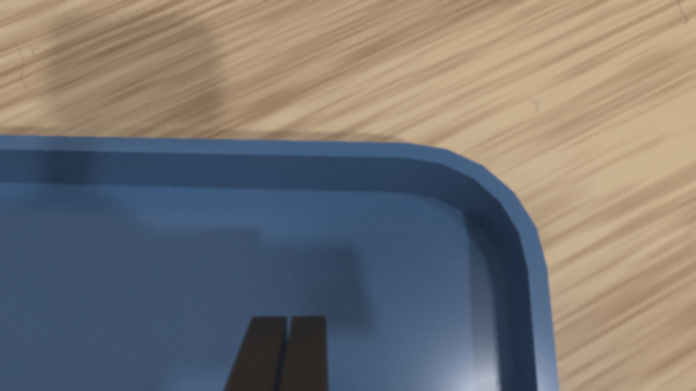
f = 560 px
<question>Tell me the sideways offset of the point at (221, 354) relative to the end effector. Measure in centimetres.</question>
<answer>left 2.5 centimetres</answer>
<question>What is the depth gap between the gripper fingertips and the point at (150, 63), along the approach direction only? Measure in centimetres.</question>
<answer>around 12.3 centimetres</answer>
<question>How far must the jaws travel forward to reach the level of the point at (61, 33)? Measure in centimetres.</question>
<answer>around 13.6 centimetres</answer>
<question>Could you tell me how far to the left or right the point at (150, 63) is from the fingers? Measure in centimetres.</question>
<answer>left 6.3 centimetres</answer>
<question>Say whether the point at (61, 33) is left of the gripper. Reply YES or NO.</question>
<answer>YES</answer>
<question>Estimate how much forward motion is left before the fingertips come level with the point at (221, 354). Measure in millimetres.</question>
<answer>around 45 millimetres</answer>
